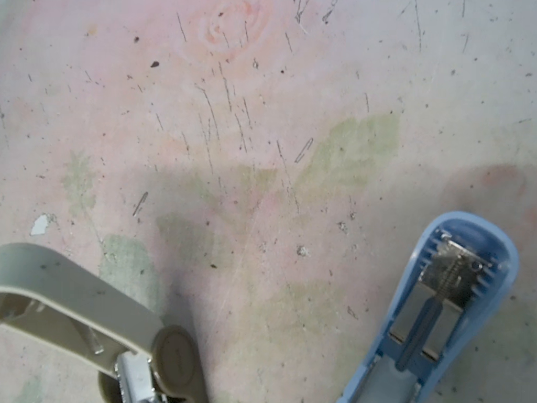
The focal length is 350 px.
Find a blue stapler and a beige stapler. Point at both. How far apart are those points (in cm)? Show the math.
Blue stapler: pixel (418, 329), depth ≈ 11.9 cm
Beige stapler: pixel (34, 294), depth ≈ 10.3 cm
Offset across the image ≈ 11.7 cm
Depth offset = 11.9 − 10.3 = 1.6 cm
Distance = √(offset across the image² + depth offset²) = √(11.7² + 1.6²) = 11.8 cm
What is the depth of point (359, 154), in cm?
15.0
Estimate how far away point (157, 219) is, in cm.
17.1
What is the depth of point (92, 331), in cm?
13.0
